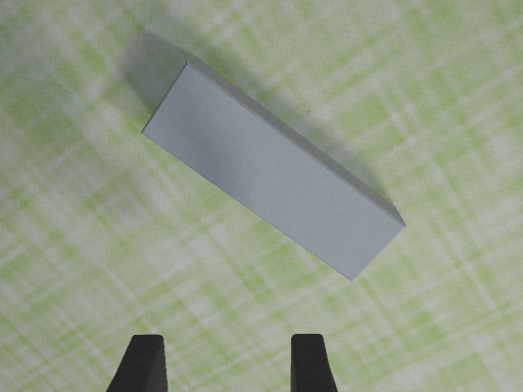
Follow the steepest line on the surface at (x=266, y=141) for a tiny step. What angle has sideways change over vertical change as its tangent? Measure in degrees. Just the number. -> 90
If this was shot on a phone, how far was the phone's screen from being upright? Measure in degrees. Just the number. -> 69
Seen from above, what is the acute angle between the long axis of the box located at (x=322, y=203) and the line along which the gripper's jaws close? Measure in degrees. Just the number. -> 37
